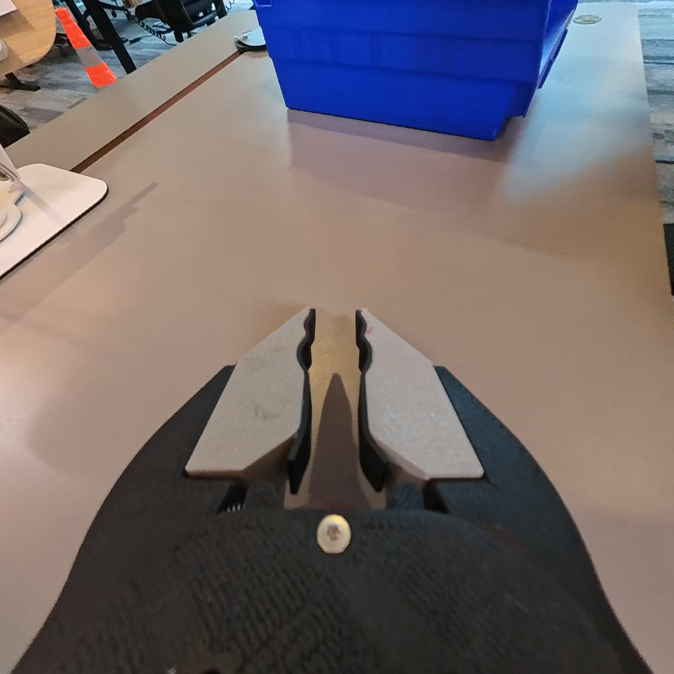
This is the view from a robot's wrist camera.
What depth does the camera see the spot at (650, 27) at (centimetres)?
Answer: 210.5 cm
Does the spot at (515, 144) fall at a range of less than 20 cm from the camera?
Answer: no
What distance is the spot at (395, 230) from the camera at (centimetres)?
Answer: 24.3 cm
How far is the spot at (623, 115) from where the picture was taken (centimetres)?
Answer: 29.3 cm
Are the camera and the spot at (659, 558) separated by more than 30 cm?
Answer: no
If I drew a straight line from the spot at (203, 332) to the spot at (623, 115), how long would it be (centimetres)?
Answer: 46.3 cm
